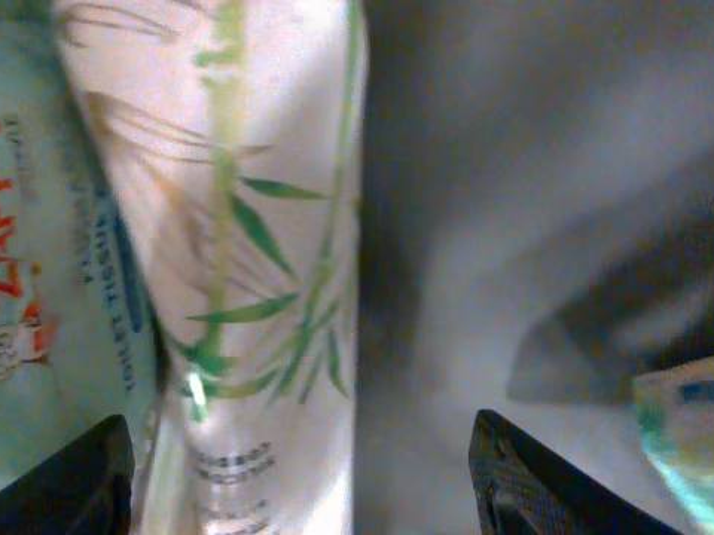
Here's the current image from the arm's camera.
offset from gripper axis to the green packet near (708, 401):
62 millimeters to the right, 22 millimeters up
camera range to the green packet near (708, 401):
72 millimeters
